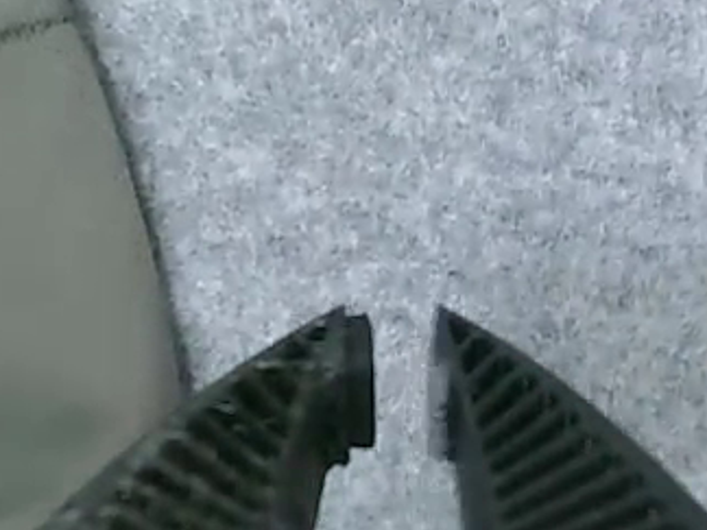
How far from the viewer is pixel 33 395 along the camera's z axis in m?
0.17

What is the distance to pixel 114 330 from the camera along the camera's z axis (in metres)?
0.17

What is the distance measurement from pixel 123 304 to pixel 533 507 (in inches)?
3.67

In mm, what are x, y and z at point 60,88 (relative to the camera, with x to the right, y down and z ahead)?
(-50, -30, 172)

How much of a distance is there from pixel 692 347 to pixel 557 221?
3.3cm

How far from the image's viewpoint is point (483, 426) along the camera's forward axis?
0.11 m

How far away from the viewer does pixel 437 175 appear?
17.3cm

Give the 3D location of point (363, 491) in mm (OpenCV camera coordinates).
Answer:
(2, 38, 169)

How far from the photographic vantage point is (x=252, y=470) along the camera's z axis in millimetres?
105

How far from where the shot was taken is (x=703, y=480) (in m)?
0.17

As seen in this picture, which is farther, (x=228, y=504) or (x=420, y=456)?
(x=420, y=456)

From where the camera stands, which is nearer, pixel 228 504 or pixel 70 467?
pixel 228 504

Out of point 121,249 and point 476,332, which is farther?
point 121,249

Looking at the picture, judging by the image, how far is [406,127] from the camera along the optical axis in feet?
0.57

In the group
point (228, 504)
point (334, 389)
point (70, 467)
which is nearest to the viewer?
point (228, 504)

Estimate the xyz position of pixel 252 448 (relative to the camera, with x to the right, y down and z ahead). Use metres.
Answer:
(-0.011, 0.020, 0.108)

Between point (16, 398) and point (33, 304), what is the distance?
15 mm

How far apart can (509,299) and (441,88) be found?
0.130ft

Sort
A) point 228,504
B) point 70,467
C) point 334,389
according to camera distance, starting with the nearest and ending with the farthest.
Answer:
point 228,504
point 334,389
point 70,467

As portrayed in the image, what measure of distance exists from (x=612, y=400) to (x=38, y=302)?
99 mm

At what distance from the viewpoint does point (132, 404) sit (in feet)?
0.55

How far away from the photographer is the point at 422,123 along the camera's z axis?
174mm

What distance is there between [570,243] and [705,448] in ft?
0.14
